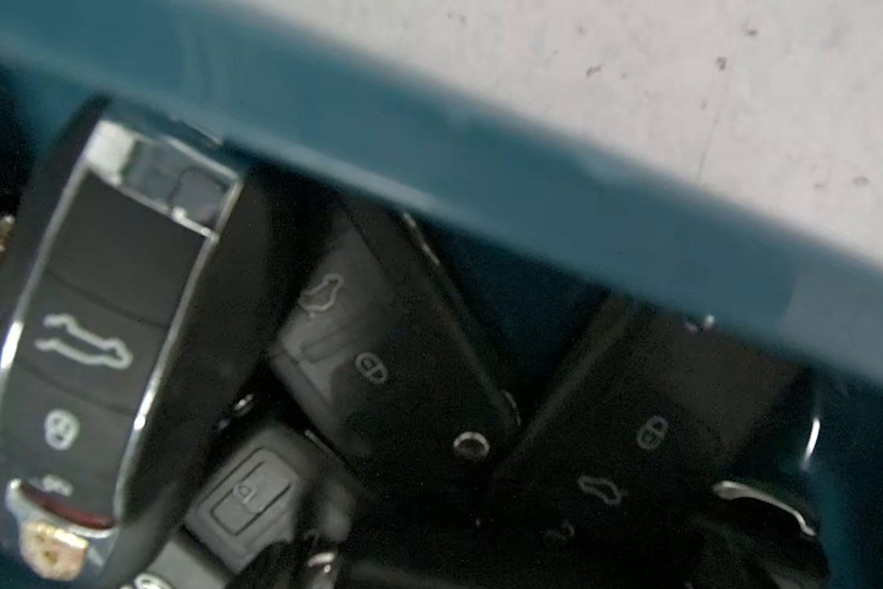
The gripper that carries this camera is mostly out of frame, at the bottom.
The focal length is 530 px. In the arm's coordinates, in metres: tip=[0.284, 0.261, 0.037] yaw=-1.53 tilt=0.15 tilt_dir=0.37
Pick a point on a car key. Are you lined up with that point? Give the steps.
Car key: at (131, 303)
Spot straight below the gripper: (509, 570)
Gap right in the picture ≈ -0.044 m
Gap up in the picture ≈ 0.054 m
Picture right, in the arm's axes = (cos(yaw), sin(yaw)) = (cos(-1.53), sin(-1.53)) = (0.041, -0.999)
Picture up, in the arm's axes = (-sin(yaw), cos(yaw)) = (0.999, 0.041)
Move = gap right × picture right + gap up × picture up = -0.044 × (0.041, -0.999) + 0.054 × (0.999, 0.041) = (0.052, 0.046) m
Goal = tip + move = (0.284, 0.261) + (0.052, 0.046) = (0.336, 0.307) m
Length of the move = √(0.052² + 0.046²) = 0.069 m
Lined up (within 0.02 m)? 0.069 ≥ 0.02, so no
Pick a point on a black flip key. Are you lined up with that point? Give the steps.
Black flip key: at (660, 392)
Spot straight below the gripper: (509, 570)
Gap right in the picture ≈ 0.022 m
Gap up in the picture ≈ 0.035 m
Picture right, in the arm's axes = (cos(yaw), sin(yaw)) = (cos(-1.53), sin(-1.53)) = (0.041, -0.999)
Picture up, in the arm's axes = (-sin(yaw), cos(yaw)) = (0.999, 0.041)
Move = gap right × picture right + gap up × picture up = 0.022 × (0.041, -0.999) + 0.035 × (0.999, 0.041) = (0.036, -0.021) m
Goal = tip + move = (0.284, 0.261) + (0.036, -0.021) = (0.320, 0.240) m
Length of the move = √(0.036² + (-0.021)²) = 0.042 m
Lined up (within 0.02 m)? 0.042 ≥ 0.02, so no
